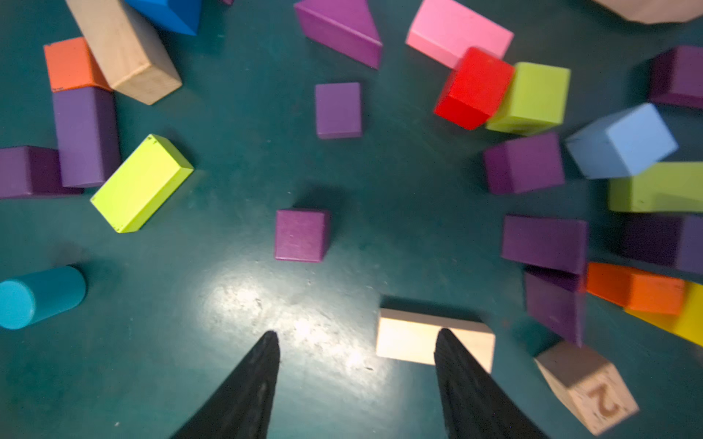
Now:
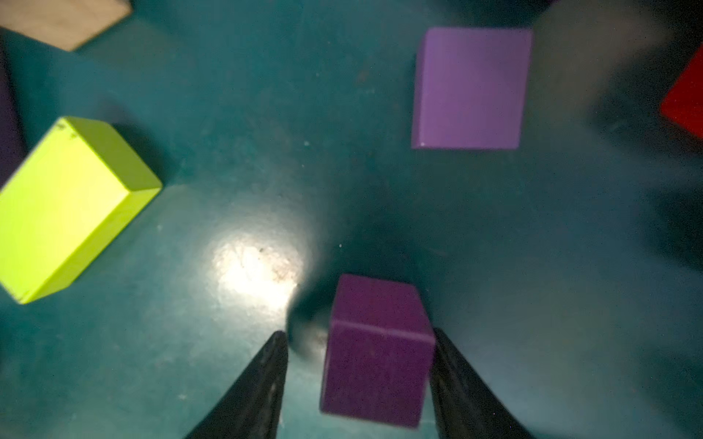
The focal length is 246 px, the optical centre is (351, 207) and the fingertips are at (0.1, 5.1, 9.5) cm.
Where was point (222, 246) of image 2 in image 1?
[225, 198]
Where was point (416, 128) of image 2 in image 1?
[316, 125]
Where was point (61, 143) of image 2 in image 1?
[148, 146]
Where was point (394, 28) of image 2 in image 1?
[308, 84]
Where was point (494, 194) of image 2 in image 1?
[365, 157]
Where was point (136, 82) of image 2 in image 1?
[182, 118]
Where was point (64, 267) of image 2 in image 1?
[142, 211]
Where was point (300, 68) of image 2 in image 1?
[264, 105]
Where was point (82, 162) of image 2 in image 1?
[157, 155]
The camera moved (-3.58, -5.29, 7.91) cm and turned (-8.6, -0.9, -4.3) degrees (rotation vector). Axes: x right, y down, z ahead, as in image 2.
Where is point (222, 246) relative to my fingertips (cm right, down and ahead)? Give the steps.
In image 1: (225, 198)
Lens distortion: small
Corrected for the turn = (225, 198) rotated by (8.6, 0.9, 4.3) degrees = (230, 151)
Disparity in y = 151 - 246 = -95 px
Pixels from centre = 151 - 207 = -56 px
Depth = (focal length * move down - pixels from centre * move ahead) / disparity = (246 * (-5.29) - (-56) * 7.91) / (-95) = (-1301.34 - (-442.96)) / (-95) = -858.38 / (-95) = 9.0 cm
Right of the camera = (x - centre x) * depth / focal length = (222 - 351) * 9.0 / 246 = -4.7 cm
Down from the camera = (y - centre y) * depth / focal length = (246 - 207) * 9.0 / 246 = 1.4 cm
Offset = (right, down, depth) - fingertips = (-4.7, 1.4, 9.0) - (0.1, 5.1, 9.5) = (-4.8, -3.7, -0.5) cm
Would the fingertips close on that exact spot? no
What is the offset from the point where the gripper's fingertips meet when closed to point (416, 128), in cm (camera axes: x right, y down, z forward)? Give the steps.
In image 1: (316, 125)
Lens distortion: small
Corrected for the turn = (316, 125) rotated by (8.6, 0.9, 4.3) degrees = (326, 79)
Disparity in x = 326 - 416 = -90 px
Pixels from centre = 326 - 351 = -25 px
Depth = (focal length * move right - pixels from centre * move ahead) / disparity = (246 * (-3.58) - (-25) * 7.91) / (-90) = (-880.68 - (-197.75)) / (-90) = -682.93 / (-90) = 7.6 cm
Right of the camera = (x - centre x) * depth / focal length = (416 - 351) * 7.6 / 246 = 2.0 cm
Down from the camera = (y - centre y) * depth / focal length = (128 - 207) * 7.6 / 246 = -2.4 cm
Offset = (right, down, depth) - fingertips = (2.0, -2.4, 7.6) - (0.1, 5.1, 9.5) = (1.9, -7.5, -1.9) cm
Would the fingertips close on that exact spot? no
